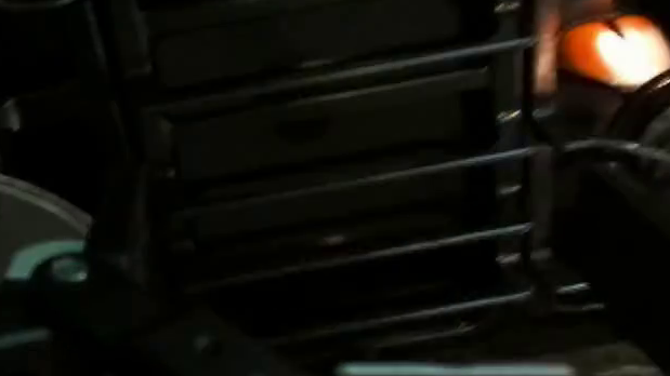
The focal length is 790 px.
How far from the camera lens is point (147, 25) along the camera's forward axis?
383 mm

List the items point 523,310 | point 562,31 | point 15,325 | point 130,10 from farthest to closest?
1. point 523,310
2. point 562,31
3. point 130,10
4. point 15,325

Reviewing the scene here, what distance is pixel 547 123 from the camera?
453 mm

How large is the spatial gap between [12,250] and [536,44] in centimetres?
28.4

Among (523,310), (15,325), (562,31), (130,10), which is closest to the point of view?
(15,325)

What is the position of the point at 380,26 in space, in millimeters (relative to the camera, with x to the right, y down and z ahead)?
(23, -85, 419)

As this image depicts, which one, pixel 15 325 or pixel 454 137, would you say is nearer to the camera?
pixel 15 325

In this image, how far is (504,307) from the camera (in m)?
0.502

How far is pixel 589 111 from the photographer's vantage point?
1.564 feet

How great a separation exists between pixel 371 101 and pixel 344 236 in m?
0.092

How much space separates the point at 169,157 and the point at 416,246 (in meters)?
0.155

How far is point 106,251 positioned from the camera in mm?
122

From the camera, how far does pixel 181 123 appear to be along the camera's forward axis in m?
0.417

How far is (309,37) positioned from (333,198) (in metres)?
0.102

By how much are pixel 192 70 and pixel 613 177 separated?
28.5 cm

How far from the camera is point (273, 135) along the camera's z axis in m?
0.438

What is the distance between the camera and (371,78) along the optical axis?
427 mm

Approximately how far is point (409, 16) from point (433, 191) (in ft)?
0.359

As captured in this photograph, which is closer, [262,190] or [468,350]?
[262,190]

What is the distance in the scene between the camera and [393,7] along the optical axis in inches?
16.29

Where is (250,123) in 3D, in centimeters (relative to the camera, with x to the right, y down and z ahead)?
(-4.6, -3.5, 42.9)

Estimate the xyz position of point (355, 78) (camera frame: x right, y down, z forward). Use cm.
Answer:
(1.0, -5.9, 42.5)
